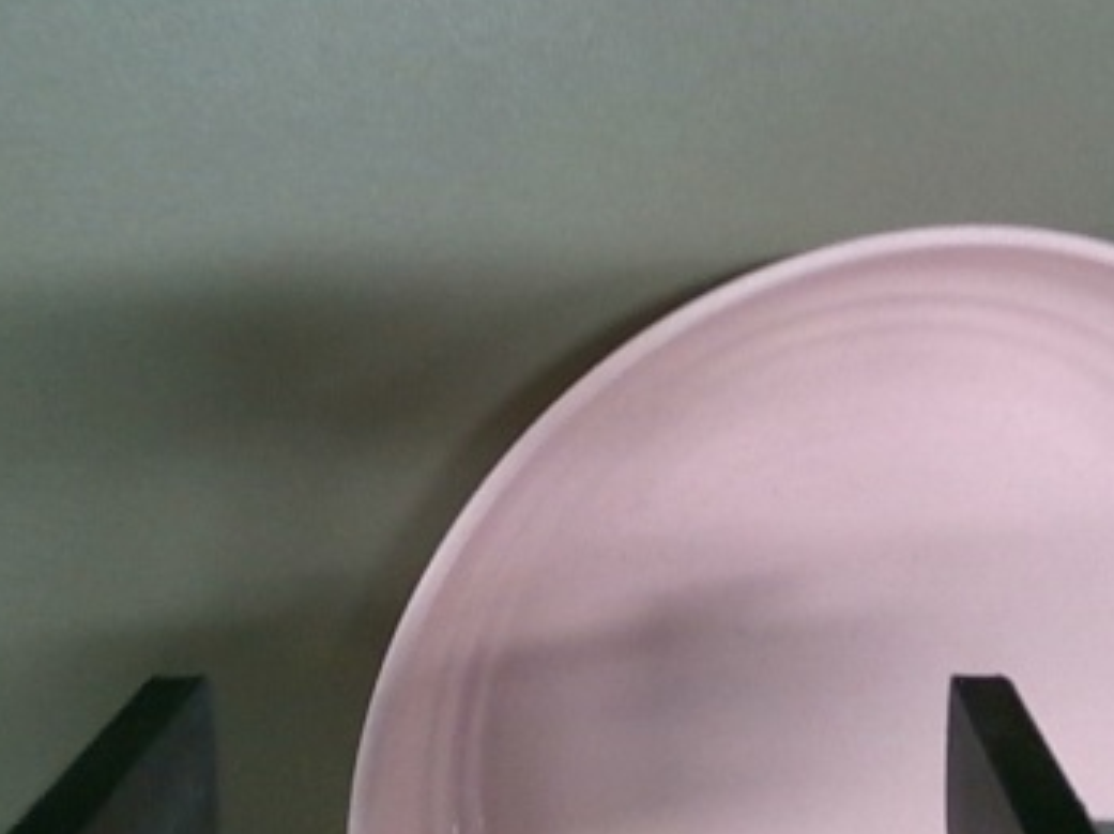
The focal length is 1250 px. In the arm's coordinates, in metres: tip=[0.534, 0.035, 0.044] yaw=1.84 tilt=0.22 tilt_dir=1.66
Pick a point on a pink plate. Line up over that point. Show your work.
Pink plate: at (913, 460)
Going straight down, the gripper lands at: (541, 573)
Offset right in the picture ~ 0.069 m
Offset up in the picture ~ 0.012 m
Picture right, in the arm's axes = (cos(yaw), sin(yaw)) = (cos(1.84), sin(1.84)) = (-0.266, 0.964)
Picture up, in the arm's axes = (-sin(yaw), cos(yaw)) = (-0.964, -0.266)
Move = offset right * picture right + offset up * picture up = 0.069 * (-0.266, 0.964) + 0.012 * (-0.964, -0.266) = (-0.030, 0.063) m
Target = tip + move = (0.534, 0.035) + (-0.030, 0.063) = (0.504, 0.098) m
Length of the move = sqrt((-0.030)**2 + 0.063**2) = 0.070 m
Lined up before the move (within 0.02 m)? 0.070 >= 0.02, so no
